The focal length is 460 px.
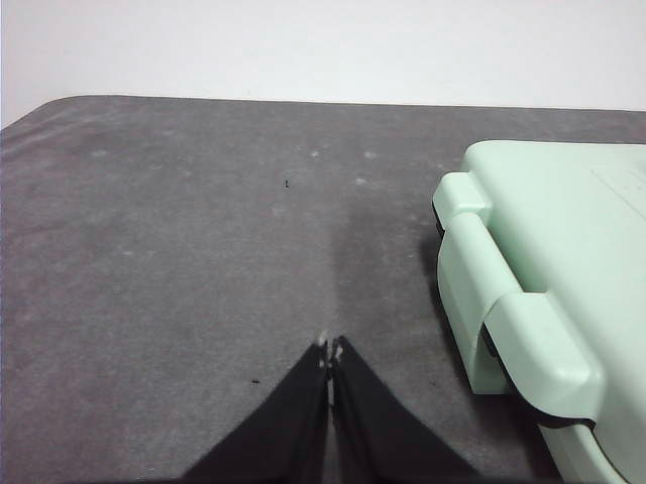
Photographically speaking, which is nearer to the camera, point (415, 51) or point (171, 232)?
point (171, 232)

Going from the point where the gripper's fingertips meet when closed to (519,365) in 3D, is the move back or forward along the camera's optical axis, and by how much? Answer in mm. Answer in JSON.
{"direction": "forward", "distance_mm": 61}

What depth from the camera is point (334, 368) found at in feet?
0.340

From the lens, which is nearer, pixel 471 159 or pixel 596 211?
pixel 596 211

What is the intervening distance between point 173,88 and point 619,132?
0.623 m

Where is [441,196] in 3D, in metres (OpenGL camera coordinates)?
(0.073, 0.030, -0.300)

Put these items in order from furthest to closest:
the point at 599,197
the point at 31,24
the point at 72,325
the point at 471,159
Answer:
the point at 31,24
the point at 471,159
the point at 72,325
the point at 599,197

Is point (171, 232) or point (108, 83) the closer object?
point (171, 232)

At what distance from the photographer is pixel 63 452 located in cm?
21.6

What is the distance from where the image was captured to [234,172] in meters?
0.472

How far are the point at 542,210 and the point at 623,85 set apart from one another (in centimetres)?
59.6

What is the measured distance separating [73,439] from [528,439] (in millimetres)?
224

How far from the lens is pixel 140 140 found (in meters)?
0.533

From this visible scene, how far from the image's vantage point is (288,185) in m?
0.455

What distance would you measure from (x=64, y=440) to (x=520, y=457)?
0.722ft

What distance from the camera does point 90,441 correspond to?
222mm

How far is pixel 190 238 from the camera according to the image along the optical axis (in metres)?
0.368

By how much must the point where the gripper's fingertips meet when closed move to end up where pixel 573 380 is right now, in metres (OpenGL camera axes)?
(0.087, -0.021, -0.044)

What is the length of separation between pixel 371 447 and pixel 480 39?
2.268 ft

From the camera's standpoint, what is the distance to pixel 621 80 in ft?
2.261

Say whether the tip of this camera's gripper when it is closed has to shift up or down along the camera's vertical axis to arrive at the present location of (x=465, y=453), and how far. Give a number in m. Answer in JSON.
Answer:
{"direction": "down", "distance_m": 0.073}

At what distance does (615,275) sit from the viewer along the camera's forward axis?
0.201 metres

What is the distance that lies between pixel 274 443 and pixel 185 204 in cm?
36.6

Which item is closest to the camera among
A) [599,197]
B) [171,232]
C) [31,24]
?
[599,197]

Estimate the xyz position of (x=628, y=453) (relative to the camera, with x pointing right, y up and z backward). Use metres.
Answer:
(0.100, -0.071, -0.154)

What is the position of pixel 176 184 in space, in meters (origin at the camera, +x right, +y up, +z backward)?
(-0.150, 0.057, -0.445)

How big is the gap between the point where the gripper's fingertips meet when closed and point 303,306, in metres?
0.186
